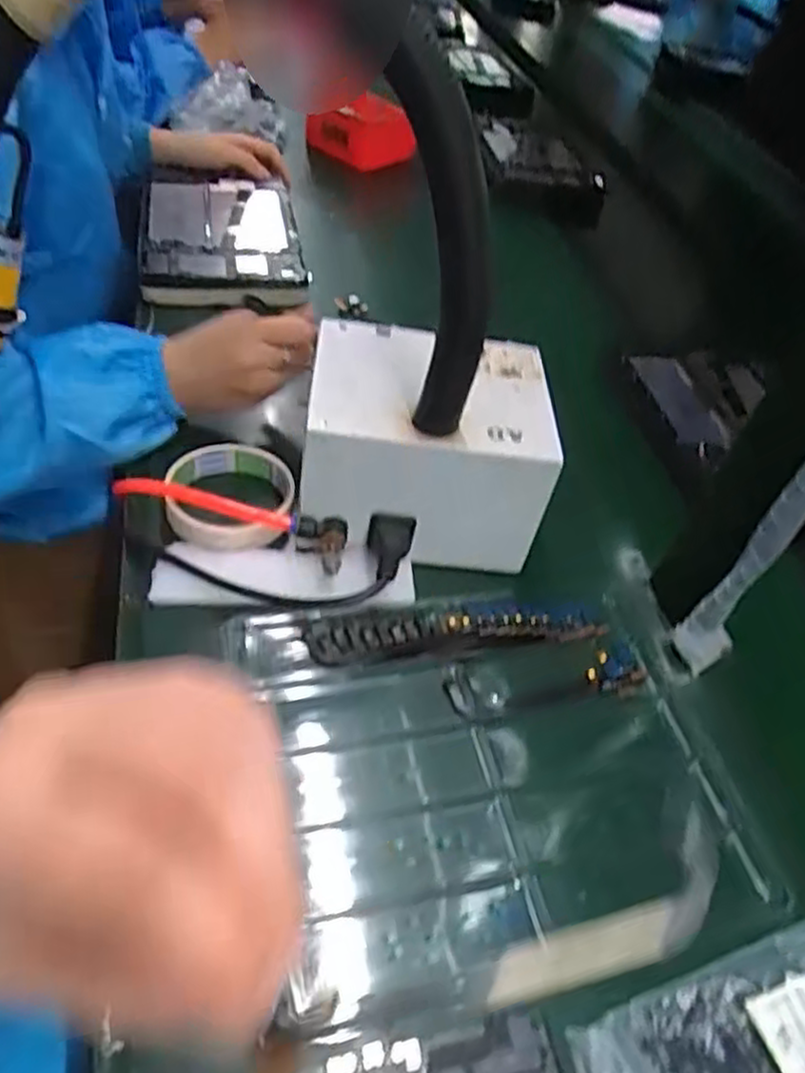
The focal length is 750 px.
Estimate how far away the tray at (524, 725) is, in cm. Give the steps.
Edge pixels: (306, 973), (765, 863)
Actual span ≈ 26.4 cm
Apparent span = √((765 - 306)² + (973 - 863)²) = 472 px
Distance = focal length · actual span / apparent span = 750 · 26.4 / 472 = 41.9 cm
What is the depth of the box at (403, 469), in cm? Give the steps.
Edge pixels: (302, 452), (563, 452)
Actual span ≈ 17.7 cm
Apparent span = 563 - 302 = 261 px
Distance = focal length · actual span / apparent span = 750 · 17.7 / 261 = 50.9 cm
